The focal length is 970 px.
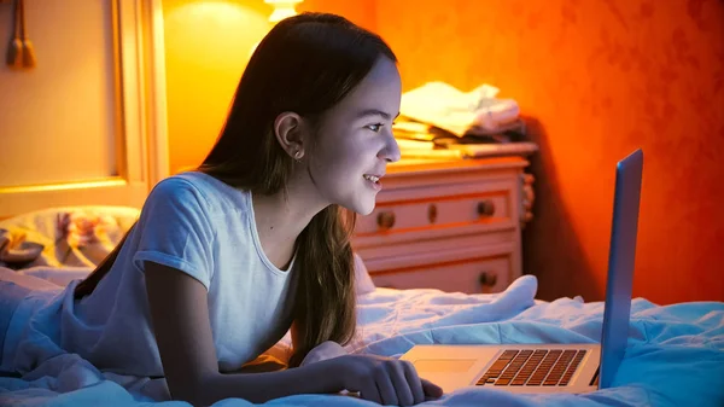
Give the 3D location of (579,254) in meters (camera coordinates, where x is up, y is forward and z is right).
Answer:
(-0.16, 2.98, 0.67)

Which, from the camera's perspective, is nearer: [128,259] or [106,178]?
[128,259]

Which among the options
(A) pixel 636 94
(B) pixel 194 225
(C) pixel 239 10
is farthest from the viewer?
(C) pixel 239 10

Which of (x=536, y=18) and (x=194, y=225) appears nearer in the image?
(x=194, y=225)

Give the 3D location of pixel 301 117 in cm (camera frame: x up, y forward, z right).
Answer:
(11, 125, -8)

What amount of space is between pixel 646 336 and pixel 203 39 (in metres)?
2.18

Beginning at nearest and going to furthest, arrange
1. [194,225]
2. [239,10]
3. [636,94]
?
[194,225], [636,94], [239,10]

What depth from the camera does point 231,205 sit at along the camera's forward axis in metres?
1.24

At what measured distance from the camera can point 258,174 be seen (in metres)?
1.26

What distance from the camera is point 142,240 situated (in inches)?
45.6

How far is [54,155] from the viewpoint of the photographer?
8.80 ft

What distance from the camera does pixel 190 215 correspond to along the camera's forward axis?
1165 mm

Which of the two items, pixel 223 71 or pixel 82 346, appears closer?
pixel 82 346

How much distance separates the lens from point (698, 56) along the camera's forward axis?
2.54 metres

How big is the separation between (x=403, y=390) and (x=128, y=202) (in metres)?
1.90

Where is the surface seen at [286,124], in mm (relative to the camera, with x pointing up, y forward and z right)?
(101, 1248, -97)

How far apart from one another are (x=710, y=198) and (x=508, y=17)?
91cm

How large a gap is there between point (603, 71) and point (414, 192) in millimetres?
653

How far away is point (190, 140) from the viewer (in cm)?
321

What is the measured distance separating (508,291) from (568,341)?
0.94 ft

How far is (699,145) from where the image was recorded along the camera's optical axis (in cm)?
256

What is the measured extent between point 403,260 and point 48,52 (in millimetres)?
1145

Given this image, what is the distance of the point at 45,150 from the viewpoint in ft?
8.76
